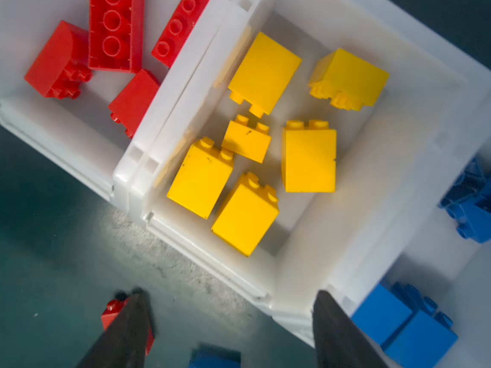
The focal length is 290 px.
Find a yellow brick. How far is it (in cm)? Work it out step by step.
Position in the image: (248, 212)
Endpoints: (227, 242), (266, 185)
Apparent span = sqrt((266 - 227)^2 + (242 - 185)^2) = 69 px
Actual span: about 4.6 cm
Distance from the camera = focal length * actual span / apparent span = 290 * 4.6 / 69 = 19.3 cm
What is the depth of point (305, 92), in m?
0.22
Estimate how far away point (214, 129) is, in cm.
22.4
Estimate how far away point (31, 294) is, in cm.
25.9
